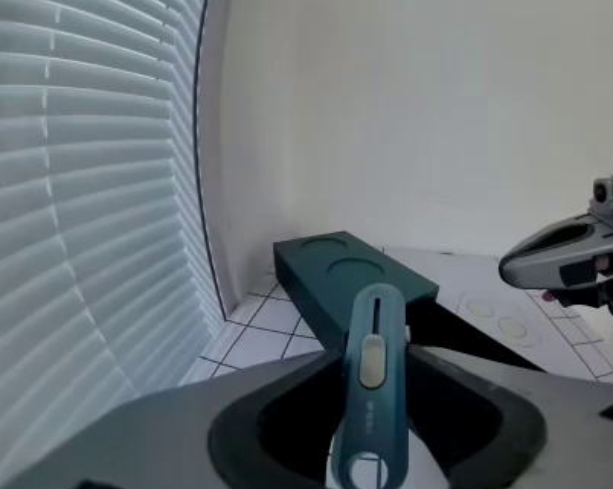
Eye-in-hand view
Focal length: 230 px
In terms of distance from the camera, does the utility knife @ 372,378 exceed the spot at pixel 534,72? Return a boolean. false
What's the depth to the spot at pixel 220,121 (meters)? The range from the camera to the spot at pixel 220,121 is 0.279 m.
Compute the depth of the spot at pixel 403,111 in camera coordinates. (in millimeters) The spot at pixel 403,111 appears at a camera distance of 416 mm.
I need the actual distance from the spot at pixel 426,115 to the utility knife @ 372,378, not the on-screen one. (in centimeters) The distance of the spot at pixel 426,115 from the utility knife @ 372,378 is about 51.0 cm.
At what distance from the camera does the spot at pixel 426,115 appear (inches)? The camera sees the spot at pixel 426,115 at a depth of 15.8 in.
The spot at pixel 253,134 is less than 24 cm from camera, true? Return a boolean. false
